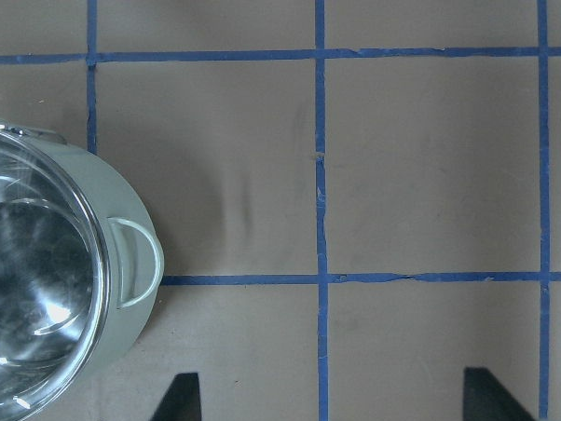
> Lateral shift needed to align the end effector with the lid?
252 mm left.
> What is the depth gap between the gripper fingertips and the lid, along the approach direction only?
261 mm.
